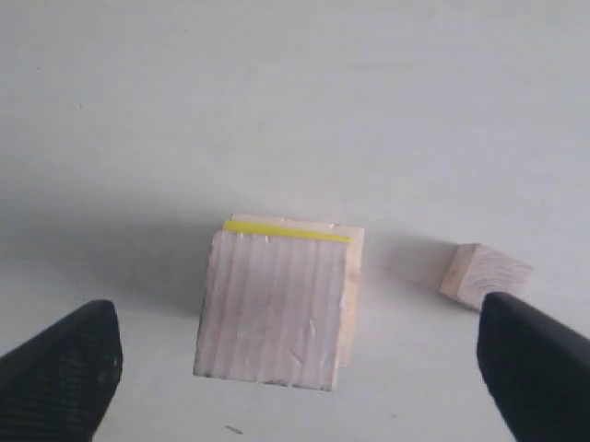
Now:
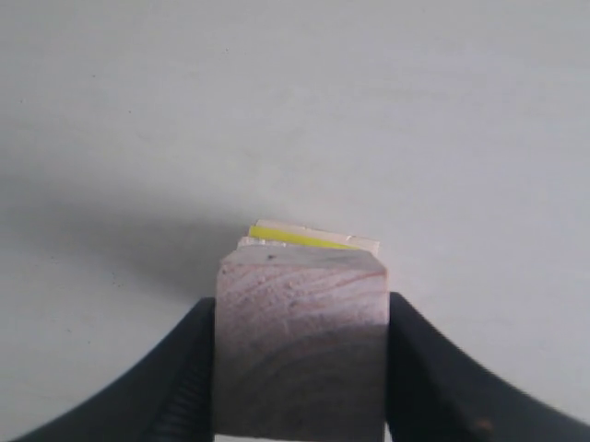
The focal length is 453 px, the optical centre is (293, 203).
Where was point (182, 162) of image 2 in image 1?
[144, 159]
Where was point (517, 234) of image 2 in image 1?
[504, 209]
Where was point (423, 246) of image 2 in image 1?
[409, 229]
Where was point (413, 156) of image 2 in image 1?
[391, 135]
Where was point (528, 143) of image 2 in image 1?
[508, 113]
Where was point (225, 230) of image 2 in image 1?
[196, 229]
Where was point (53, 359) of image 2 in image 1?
hidden
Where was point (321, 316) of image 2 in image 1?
moved
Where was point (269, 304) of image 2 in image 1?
moved
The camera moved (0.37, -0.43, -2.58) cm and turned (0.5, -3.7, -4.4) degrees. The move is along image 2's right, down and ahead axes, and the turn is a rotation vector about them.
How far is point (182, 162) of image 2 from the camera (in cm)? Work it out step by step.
Same point in image 1: (144, 159)
Lens distortion: small
Corrected for the turn = (144, 159) rotated by (-0.5, 3.7, 4.4) degrees = (179, 154)
Disparity in y = 154 − 162 = -8 px, too small to triangulate
Estimated depth ≈ 39.3 cm
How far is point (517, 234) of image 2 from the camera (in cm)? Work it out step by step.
Same point in image 1: (504, 209)
Lens distortion: small
Corrected for the turn = (504, 209) rotated by (-0.5, 3.7, 4.4) degrees = (540, 231)
Disparity in x = 540 − 517 = 23 px
Pixels from centre = 540 − 293 = 247 px
Depth = (focal length × move right − pixels from centre × move ahead) / disparity = (453 × 0.37 − 247 × (-2.58)) / 23 = (167.61 − (-637.26)) / 23 = 804.87 / 23 = 35.0 cm
